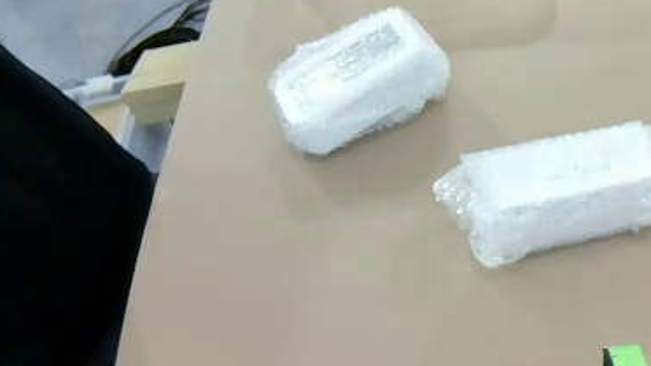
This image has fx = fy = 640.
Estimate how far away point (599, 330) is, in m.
0.454
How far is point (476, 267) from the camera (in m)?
0.496
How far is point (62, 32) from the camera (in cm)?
227.7
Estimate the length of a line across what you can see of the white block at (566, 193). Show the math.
True size ≈ 8.1 cm
Edge pixels: (555, 138), (576, 243)
Size in pixels = sqrt((576 - 555)^2 + (243 - 138)^2) = 107 px
